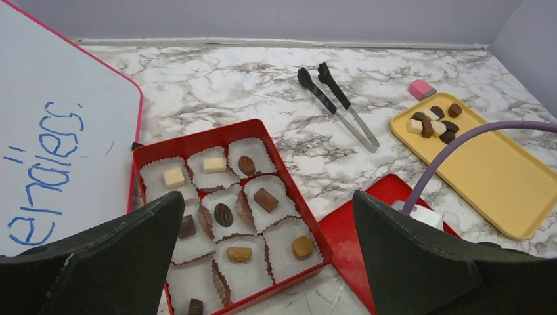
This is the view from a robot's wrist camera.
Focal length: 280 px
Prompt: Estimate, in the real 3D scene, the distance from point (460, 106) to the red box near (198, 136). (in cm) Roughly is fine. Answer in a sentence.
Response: distance from point (460, 106) to the red box near (198, 136) is roughly 57 cm

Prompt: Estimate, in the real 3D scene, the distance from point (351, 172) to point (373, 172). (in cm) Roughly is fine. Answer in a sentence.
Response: distance from point (351, 172) to point (373, 172) is roughly 4 cm

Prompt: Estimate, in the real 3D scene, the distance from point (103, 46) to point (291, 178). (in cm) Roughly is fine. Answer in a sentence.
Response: distance from point (103, 46) to point (291, 178) is roughly 52 cm

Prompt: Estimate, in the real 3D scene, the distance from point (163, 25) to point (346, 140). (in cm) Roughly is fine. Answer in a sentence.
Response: distance from point (163, 25) to point (346, 140) is roughly 48 cm

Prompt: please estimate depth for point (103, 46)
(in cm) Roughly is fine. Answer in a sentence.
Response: From where the picture was taken, point (103, 46) is about 60 cm away.

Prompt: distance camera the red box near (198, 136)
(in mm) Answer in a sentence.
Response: The camera sees the red box near (198, 136) at a depth of 438 mm.

